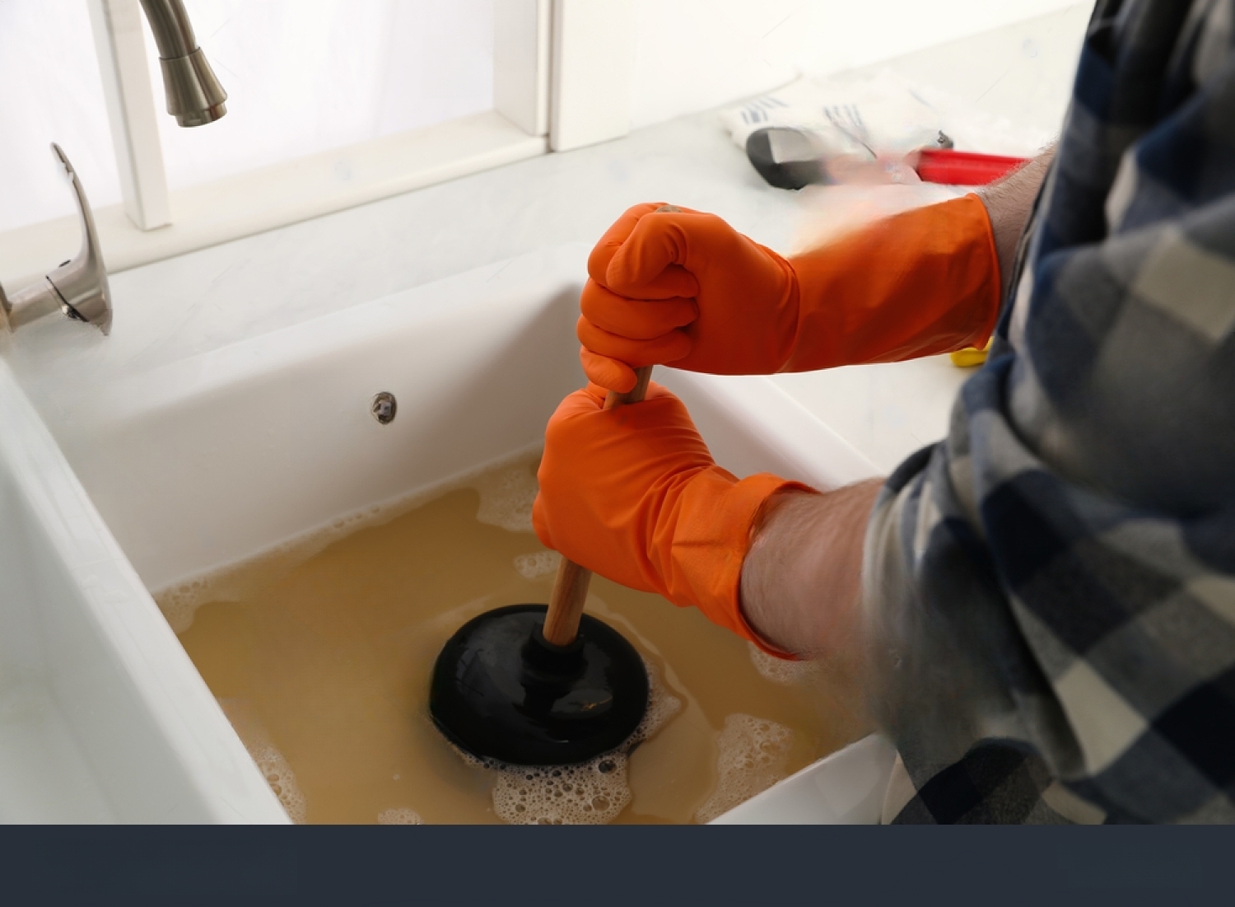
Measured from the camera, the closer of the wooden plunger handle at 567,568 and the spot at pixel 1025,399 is the spot at pixel 1025,399.
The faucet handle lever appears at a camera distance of 1060 mm.
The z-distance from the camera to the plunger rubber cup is 1095 mm.
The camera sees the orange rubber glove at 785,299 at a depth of 1021 mm.
